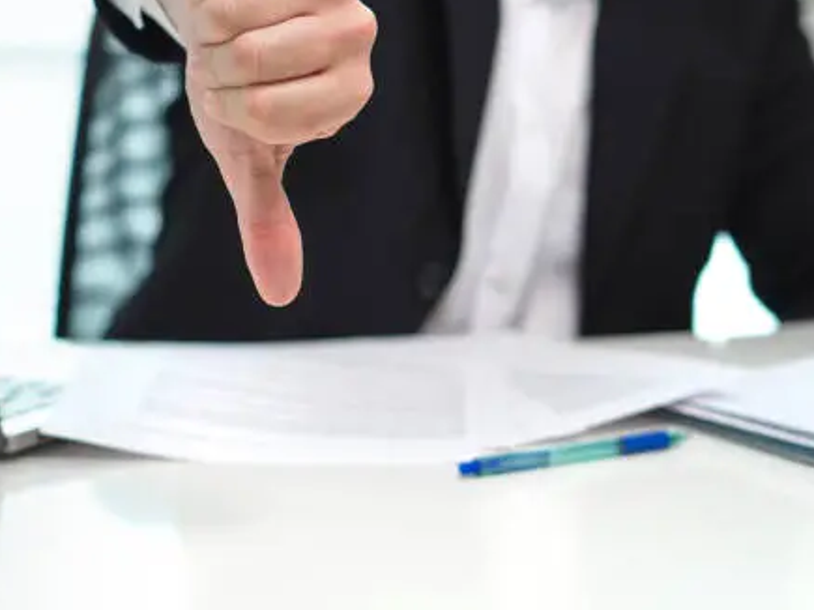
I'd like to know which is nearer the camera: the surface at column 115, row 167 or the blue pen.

blue pen

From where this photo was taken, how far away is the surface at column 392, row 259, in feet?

5.3

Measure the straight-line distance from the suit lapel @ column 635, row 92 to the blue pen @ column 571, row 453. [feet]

1.9

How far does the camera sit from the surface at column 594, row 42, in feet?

5.5

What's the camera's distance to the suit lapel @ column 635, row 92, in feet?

5.5

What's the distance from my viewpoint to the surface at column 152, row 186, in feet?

5.4

